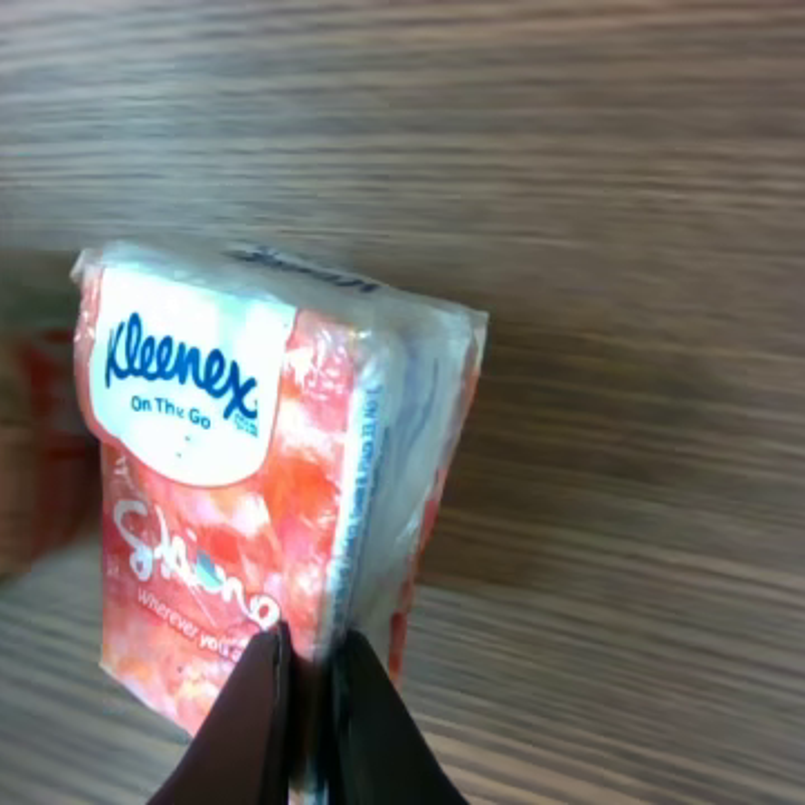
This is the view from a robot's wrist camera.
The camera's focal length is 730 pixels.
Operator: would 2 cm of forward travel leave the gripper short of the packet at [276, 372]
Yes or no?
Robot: no
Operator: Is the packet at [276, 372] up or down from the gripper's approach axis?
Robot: up
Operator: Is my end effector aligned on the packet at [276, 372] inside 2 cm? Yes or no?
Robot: no
